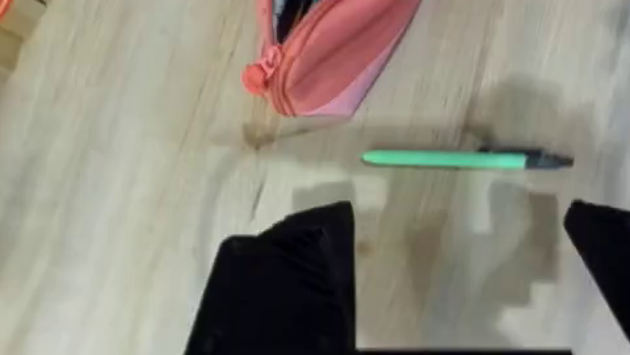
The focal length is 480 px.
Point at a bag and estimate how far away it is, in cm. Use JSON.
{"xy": [313, 75], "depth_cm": 29.3}
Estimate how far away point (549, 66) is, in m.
0.35
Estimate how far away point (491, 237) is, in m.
0.34
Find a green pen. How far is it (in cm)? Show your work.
Position in the image: (488, 158)
Edges: (362, 159), (570, 159)
Apparent span = 570 - 362 = 208 px
Actual span ≈ 14.5 cm
Distance = focal length × actual span / apparent span = 480 × 14.5 / 208 = 33.5 cm
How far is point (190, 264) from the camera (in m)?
0.35
